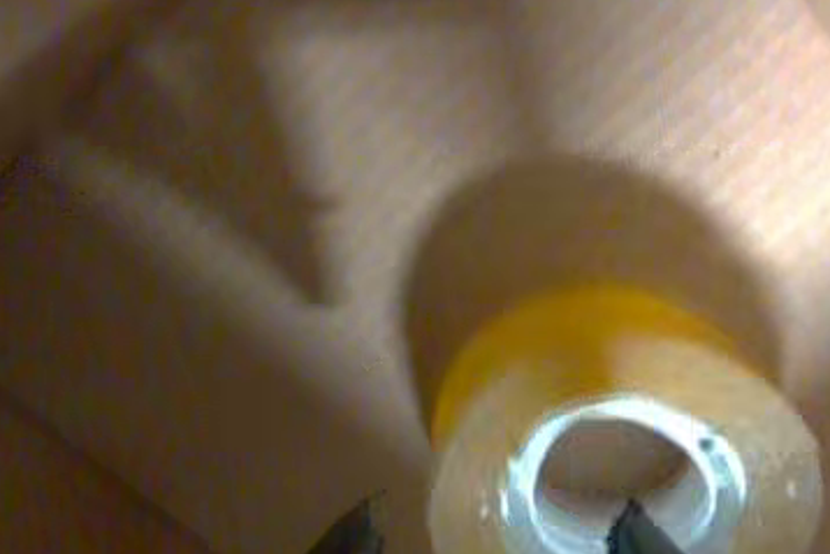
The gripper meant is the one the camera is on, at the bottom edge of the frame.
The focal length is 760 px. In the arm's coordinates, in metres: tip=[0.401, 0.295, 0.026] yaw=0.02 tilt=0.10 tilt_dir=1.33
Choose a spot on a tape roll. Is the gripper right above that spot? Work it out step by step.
Tape roll: at (627, 483)
Where the gripper would land: (495, 499)
Gap right in the image ≈ 0.023 m
Gap up in the image ≈ -0.010 m (measured in the arm's xy plane; from this camera angle, the point appears above the landing spot)
Image right, in the arm's axes = (cos(yaw), sin(yaw)) = (cos(0.02), sin(0.02)) = (1.000, 0.020)
Image up, in the arm's axes = (-sin(yaw), cos(yaw)) = (-0.020, 1.000)
Move = gap right * image right + gap up * image up = 0.023 * (1.000, 0.020) + (-0.010) * (-0.020, 1.000) = (0.023, -0.010) m
Target = tip + move = (0.401, 0.295) + (0.023, -0.010) = (0.424, 0.285) m
Length of the move = sqrt(0.023^2 + (-0.010)^2) = 0.025 m
Lined up (within 0.02 m)? 0.025 >= 0.02, so no
